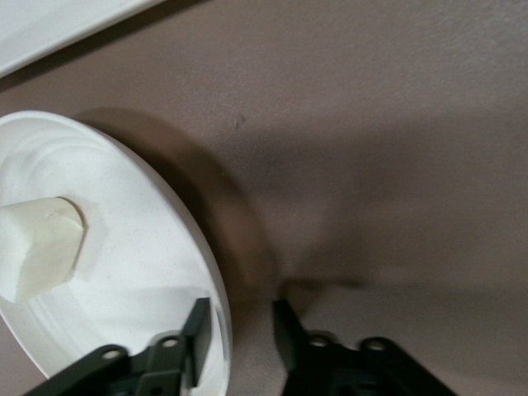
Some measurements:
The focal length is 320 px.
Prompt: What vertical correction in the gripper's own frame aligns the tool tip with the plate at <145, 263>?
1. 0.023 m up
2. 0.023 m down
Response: 1.

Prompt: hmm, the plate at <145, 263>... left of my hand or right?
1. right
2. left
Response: 2.

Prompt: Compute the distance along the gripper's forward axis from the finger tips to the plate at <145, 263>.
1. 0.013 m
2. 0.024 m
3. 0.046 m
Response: 1.

